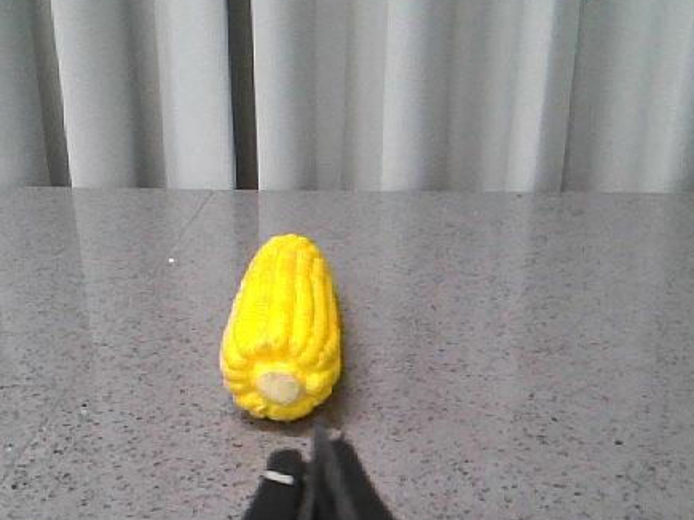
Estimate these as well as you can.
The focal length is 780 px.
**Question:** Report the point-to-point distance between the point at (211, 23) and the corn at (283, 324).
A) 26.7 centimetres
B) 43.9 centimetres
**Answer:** B)

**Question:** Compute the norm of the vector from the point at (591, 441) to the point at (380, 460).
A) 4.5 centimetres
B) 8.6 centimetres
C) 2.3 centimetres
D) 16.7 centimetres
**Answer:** B)

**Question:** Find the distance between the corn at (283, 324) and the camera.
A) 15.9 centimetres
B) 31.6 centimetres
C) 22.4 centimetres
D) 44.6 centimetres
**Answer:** B)

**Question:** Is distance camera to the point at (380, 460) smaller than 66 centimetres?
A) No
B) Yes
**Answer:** B)

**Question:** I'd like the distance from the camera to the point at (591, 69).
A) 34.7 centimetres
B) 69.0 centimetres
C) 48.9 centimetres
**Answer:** B)

